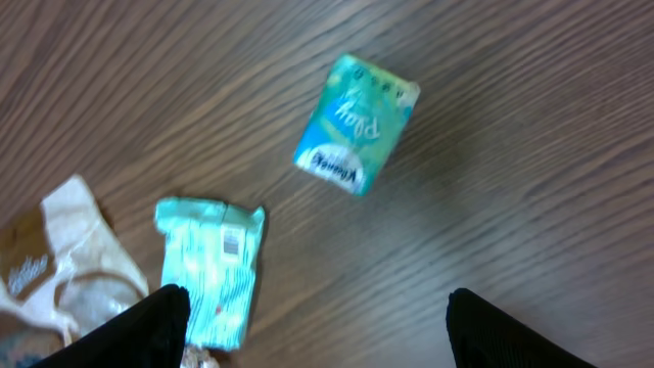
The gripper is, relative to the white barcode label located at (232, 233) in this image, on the right.
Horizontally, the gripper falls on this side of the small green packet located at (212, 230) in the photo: right
